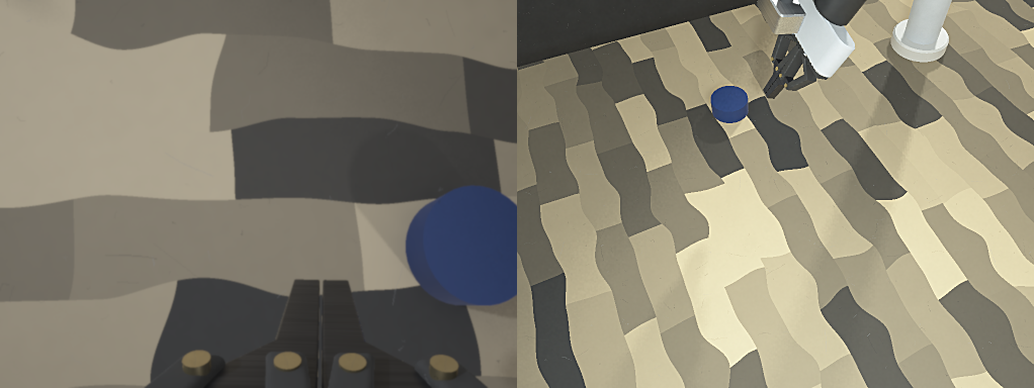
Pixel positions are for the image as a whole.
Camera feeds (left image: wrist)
Q: distance camera the cylinder
A: It's about 7.6 inches away.
Q: Does the end effector need a leftward or rightward shift to align with the cylinder?
A: The cylinder? right.
